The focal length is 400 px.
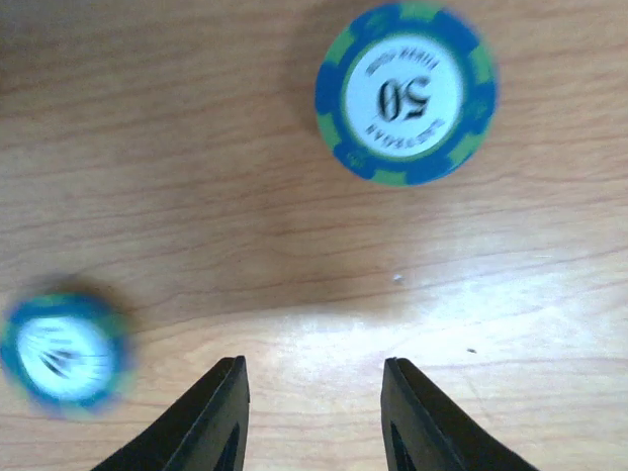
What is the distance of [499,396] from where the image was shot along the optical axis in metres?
0.123

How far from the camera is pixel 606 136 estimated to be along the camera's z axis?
0.101 metres

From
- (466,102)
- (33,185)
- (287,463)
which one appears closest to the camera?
(466,102)

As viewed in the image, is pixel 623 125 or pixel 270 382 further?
pixel 270 382

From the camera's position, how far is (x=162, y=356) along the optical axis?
12.5 cm

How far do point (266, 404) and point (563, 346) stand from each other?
9.4 cm

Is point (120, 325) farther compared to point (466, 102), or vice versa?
point (120, 325)

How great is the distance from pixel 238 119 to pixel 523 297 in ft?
0.311

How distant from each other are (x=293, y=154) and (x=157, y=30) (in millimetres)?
46

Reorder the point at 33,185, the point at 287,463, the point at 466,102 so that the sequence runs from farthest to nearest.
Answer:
the point at 287,463 → the point at 33,185 → the point at 466,102

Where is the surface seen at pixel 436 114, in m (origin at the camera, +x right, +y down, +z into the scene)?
(0.028, -0.027, 0.089)

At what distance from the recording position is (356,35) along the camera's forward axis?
86mm

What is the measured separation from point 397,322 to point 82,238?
9.7 cm

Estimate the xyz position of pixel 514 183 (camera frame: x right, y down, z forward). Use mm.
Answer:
(54, -14, 106)

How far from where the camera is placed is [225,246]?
114 millimetres

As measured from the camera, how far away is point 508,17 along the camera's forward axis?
95mm

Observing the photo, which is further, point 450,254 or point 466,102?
point 450,254

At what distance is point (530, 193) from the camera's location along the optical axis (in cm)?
10.6

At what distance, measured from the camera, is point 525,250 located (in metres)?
0.110

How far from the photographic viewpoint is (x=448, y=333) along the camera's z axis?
0.388 ft

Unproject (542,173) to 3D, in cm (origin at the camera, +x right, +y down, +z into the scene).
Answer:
(6.1, -1.7, 10.5)

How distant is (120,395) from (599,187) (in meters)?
0.157

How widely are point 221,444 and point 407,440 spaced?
0.034 m
